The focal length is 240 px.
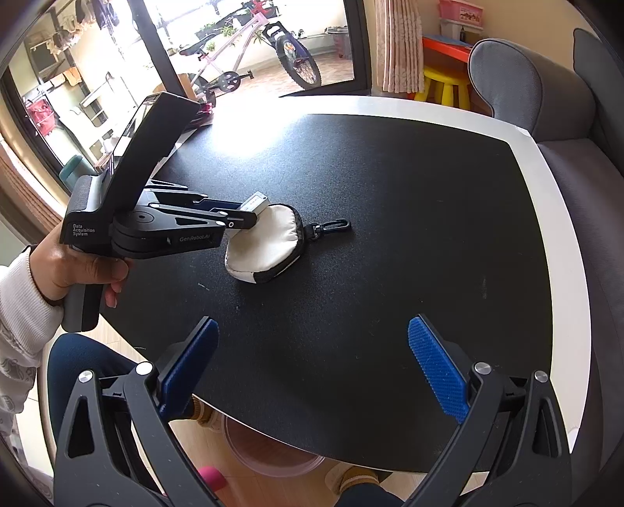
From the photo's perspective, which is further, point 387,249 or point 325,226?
point 325,226

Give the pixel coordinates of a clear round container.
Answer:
(272, 456)

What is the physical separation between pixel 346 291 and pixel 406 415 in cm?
11.5

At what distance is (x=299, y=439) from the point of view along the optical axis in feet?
0.467

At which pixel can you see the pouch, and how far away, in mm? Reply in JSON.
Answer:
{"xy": [269, 243], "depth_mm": 222}

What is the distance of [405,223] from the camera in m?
0.225

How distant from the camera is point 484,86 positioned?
34.4 cm

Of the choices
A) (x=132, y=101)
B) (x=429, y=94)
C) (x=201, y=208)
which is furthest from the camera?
(x=132, y=101)

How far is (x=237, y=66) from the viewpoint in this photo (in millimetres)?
1156

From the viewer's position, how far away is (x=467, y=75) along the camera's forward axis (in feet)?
2.784

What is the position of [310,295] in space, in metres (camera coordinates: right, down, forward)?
(-0.001, 0.037, 0.205)

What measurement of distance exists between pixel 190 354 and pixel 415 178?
0.903 feet

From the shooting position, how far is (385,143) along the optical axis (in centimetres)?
29.9

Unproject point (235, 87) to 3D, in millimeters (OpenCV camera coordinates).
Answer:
(-491, -1067, 1220)

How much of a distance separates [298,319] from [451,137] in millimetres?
335

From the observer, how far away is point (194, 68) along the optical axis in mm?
1060

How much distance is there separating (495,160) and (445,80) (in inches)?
40.13

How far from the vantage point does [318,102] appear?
406mm

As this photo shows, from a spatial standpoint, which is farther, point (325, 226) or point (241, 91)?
point (241, 91)
